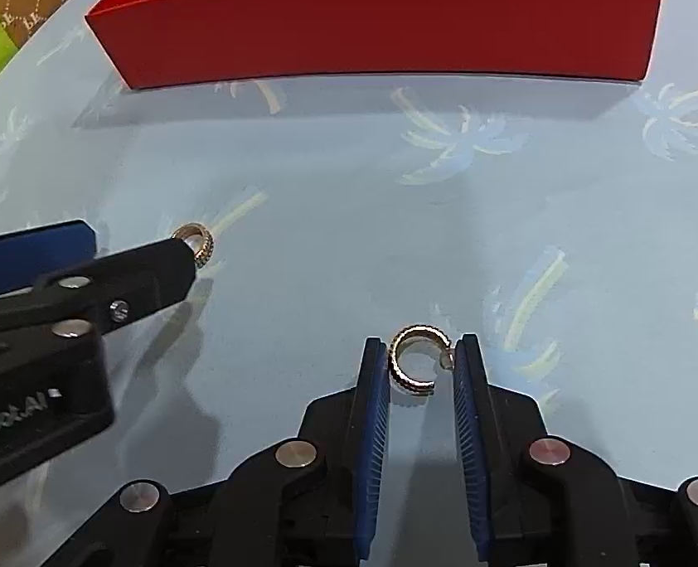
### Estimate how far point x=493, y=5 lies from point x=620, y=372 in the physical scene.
12.2 centimeters

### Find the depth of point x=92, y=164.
21.5 centimeters

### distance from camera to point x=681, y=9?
17.1 centimeters

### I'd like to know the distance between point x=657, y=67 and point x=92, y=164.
24.8 centimeters

